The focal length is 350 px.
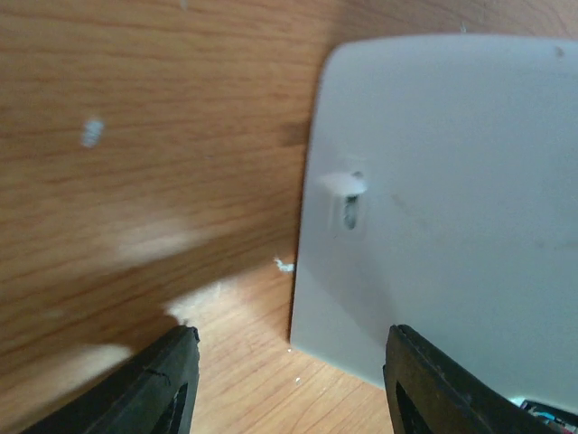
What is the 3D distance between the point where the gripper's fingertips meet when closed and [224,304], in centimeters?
2.3

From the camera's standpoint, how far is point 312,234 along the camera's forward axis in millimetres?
114

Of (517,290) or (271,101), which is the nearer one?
(517,290)

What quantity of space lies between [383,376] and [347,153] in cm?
6.5

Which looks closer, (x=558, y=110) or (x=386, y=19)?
(x=558, y=110)

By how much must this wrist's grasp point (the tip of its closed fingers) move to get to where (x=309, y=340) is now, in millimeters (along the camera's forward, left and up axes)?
(25, -7, -7)

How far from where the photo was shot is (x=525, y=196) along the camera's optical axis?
0.242 feet

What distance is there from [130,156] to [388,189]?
63 mm

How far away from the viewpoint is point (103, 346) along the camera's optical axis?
0.270ft

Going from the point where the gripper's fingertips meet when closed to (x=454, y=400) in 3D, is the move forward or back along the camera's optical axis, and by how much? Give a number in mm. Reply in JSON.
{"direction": "back", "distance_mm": 38}

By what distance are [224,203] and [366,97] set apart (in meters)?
0.048

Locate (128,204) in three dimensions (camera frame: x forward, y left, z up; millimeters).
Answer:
(79, 35, 3)

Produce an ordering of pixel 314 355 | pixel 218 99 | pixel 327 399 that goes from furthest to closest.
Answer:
pixel 327 399 > pixel 314 355 > pixel 218 99

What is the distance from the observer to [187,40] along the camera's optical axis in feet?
0.259

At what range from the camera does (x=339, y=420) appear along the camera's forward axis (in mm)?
168

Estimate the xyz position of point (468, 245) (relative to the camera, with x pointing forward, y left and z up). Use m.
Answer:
(0.081, -0.042, -0.006)

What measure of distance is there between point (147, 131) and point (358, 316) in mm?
75

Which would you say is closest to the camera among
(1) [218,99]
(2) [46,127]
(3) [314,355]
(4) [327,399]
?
(2) [46,127]

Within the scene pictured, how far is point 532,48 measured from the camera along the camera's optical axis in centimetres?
7.1

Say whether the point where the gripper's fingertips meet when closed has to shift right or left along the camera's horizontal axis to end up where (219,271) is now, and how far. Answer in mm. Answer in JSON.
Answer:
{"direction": "left", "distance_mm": 20}

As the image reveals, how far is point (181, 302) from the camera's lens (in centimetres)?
9.4

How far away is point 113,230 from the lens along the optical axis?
7.8 cm

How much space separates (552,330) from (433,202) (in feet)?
0.117

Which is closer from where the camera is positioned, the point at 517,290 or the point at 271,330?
the point at 517,290

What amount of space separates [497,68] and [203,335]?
0.098 m

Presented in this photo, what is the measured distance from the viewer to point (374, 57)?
3.74 inches

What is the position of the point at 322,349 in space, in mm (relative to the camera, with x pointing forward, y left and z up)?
(116, -12, -43)
